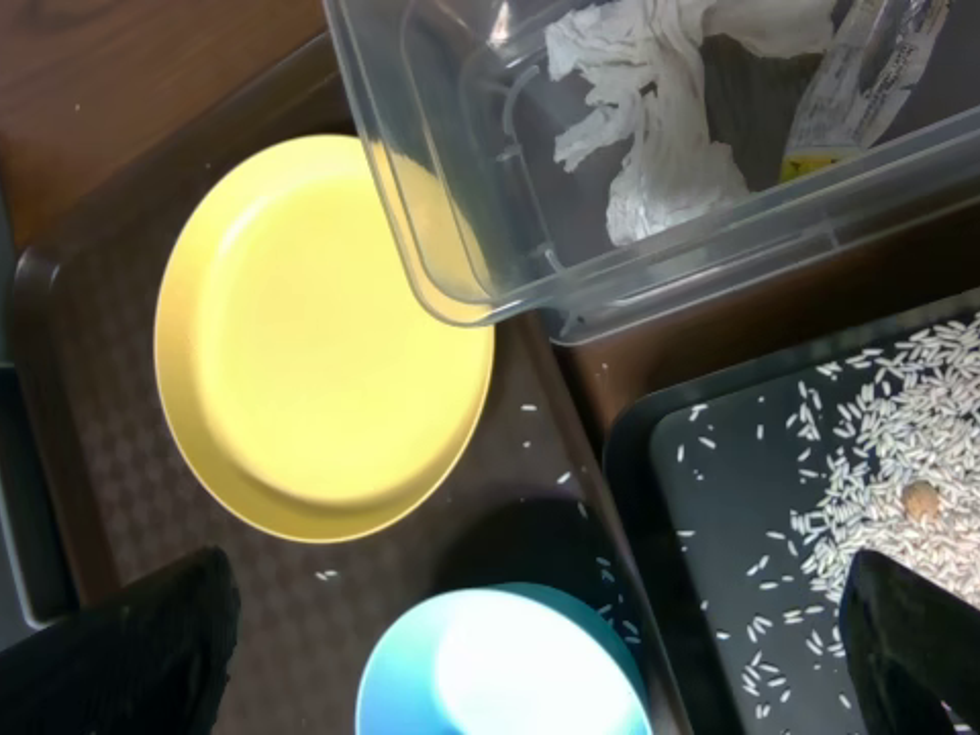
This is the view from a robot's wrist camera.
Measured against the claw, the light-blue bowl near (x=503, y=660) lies left.
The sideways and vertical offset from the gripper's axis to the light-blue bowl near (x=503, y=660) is 1.3 cm to the left and 16.5 cm down.
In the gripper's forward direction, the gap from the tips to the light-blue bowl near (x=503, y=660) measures 13.6 cm.
